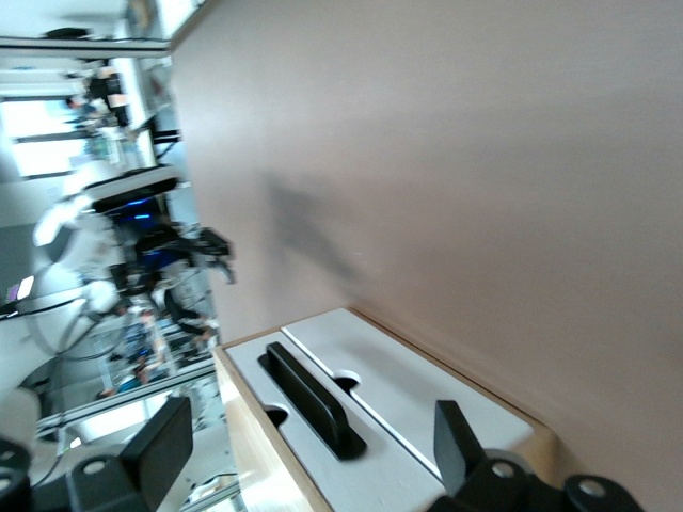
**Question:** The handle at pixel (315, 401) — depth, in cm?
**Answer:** 38.5 centimetres

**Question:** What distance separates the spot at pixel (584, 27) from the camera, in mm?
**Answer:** 253 millimetres

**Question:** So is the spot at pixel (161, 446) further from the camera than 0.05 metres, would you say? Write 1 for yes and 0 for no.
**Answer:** 1

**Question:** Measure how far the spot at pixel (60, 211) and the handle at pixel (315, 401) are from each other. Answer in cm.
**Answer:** 46.8 centimetres

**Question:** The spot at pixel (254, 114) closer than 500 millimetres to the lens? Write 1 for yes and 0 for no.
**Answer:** 0

